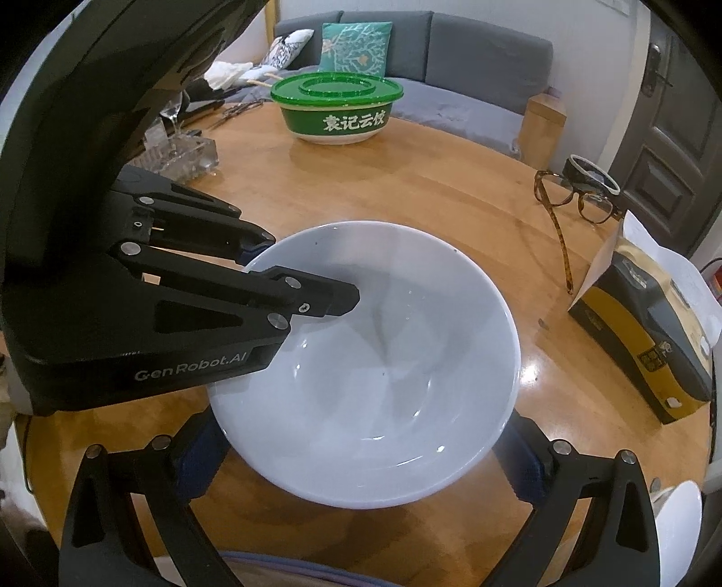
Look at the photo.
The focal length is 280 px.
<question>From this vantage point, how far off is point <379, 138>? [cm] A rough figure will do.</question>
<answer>The camera is 33 cm from point <379, 138>.</answer>
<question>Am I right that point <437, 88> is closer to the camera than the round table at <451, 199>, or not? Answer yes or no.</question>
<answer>no</answer>
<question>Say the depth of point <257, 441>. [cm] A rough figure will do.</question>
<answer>Roughly 8 cm.</answer>
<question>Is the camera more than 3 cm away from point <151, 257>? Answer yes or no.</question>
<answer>yes</answer>
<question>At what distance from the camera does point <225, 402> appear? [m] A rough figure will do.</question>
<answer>Estimated at 0.08 m.</answer>
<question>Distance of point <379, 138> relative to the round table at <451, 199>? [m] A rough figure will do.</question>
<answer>I get 0.16 m.</answer>
